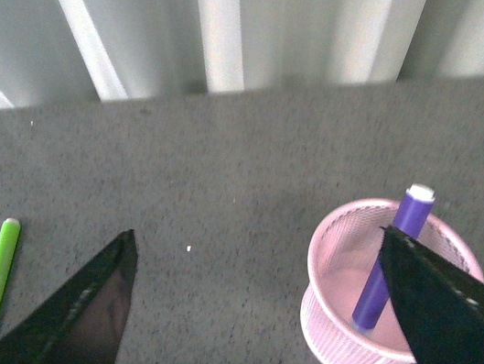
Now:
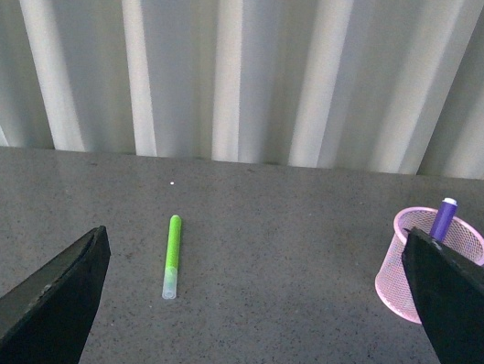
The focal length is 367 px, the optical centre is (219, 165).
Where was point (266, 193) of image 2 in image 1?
[162, 149]
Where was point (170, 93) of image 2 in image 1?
out of view
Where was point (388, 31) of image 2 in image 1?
out of view
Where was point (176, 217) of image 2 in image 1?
[9, 223]
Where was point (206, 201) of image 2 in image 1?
[69, 179]
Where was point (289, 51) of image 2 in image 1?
out of view
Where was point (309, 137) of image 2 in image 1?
[224, 50]
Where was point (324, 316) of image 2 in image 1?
out of view
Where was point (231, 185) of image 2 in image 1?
[113, 143]
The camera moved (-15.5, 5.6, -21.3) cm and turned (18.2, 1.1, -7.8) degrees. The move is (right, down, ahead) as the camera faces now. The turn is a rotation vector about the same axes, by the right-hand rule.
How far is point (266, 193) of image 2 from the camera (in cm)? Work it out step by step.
Match in image 1: (162, 149)
Lens distortion: small
Corrected for the turn = (162, 149) rotated by (-18.2, -1.1, 7.8) degrees = (147, 259)
Parallax in x = 147 − 266 = -119 px
Pixels from centre = 147 − 219 = -72 px
Depth = (focal length × move right − pixels from centre × move ahead) / parallax = (367 × (-15.5) − (-72) × (-21.3)) / (-119) = (-5688.5 − 1533.6) / (-119) = -7222.1 / (-119) = 60.7 cm
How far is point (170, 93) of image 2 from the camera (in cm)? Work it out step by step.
Match in image 1: out of view, so can't triangulate
Depth by eye ≈ 63.0 cm
